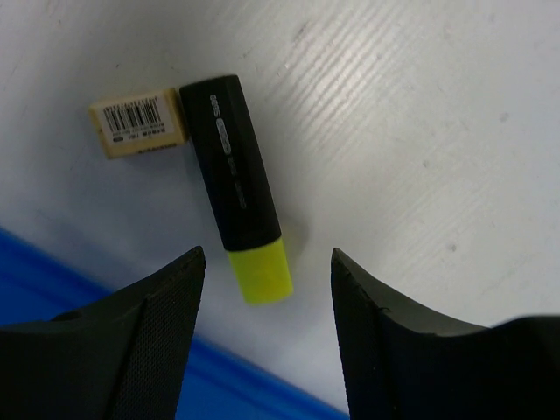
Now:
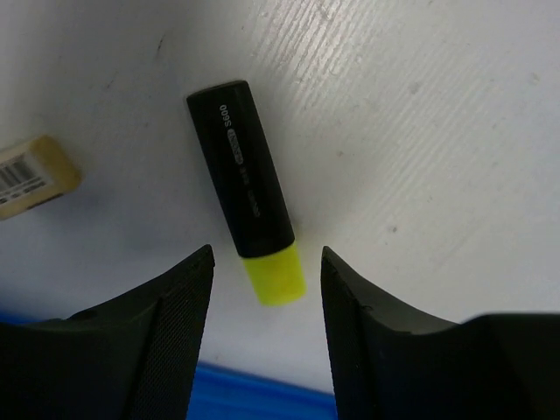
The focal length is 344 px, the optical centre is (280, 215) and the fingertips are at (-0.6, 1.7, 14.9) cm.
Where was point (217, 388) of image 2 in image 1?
[246, 383]
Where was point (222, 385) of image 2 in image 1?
[251, 380]
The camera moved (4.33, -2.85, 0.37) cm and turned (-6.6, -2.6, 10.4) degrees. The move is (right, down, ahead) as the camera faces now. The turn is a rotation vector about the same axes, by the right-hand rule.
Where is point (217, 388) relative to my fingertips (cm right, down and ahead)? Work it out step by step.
In image 1: (246, 383)
Lens distortion: small
Without the rotation = (246, 383) rotated by (6.6, 2.6, -10.4) degrees = (289, 338)
Disparity in x = 289 - 217 = 72 px
Pixels from centre = 289 - 280 = 9 px
Depth = (focal length * move right - pixels from centre * move ahead) / disparity = (344 * 4.33 - 9 * 0.37) / 72 = (1489.52 - 3.33) / 72 = 1486.19 / 72 = 20.6 cm
Right of the camera ≈ -3.8 cm
Down from the camera ≈ 10.5 cm
From the fingertips = (right, down, depth) - fingertips = (-3.8, 10.5, 20.6) - (-0.6, 1.7, 14.9) = (-3.2, 8.8, 5.7) cm
Between the fingers? no
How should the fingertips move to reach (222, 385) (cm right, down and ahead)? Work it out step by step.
In image 1: (251, 380)
Lens distortion: small
Without the rotation = (251, 380) rotated by (6.6, 2.6, -10.4) degrees = (293, 335)
Disparity in x = 293 - 222 = 71 px
Pixels from centre = 293 - 280 = 13 px
Depth = (focal length * move right - pixels from centre * move ahead) / disparity = (344 * 4.33 - 13 * 0.37) / 71 = (1489.52 - 4.81) / 71 = 1484.71 / 71 = 20.9 cm
Right of the camera = (x - centre x) * depth / focal length = (222 - 280) * 20.9 / 344 = -3.5 cm
Down from the camera = (y - centre y) * depth / focal length = (385 - 215) * 20.9 / 344 = 10.3 cm
From the fingertips = (right, down, depth) - fingertips = (-3.5, 10.3, 20.9) - (-0.6, 1.7, 14.9) = (-2.9, 8.6, 6.0) cm
Between the fingers? no
